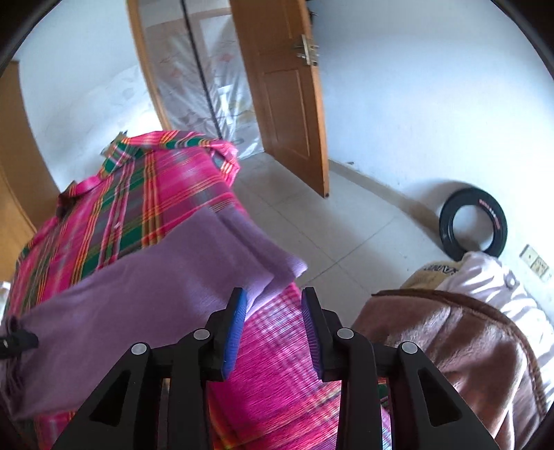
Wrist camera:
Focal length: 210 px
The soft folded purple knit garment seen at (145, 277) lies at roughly 14.9 cm from the camera.
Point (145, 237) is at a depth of 21.4 cm.
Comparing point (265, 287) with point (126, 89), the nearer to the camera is point (265, 287).
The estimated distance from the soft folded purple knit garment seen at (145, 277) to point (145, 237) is 8.5 cm.
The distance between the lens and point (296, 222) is 122.7 cm.
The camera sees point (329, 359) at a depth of 6.6 cm.
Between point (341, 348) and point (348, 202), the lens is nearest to point (341, 348).
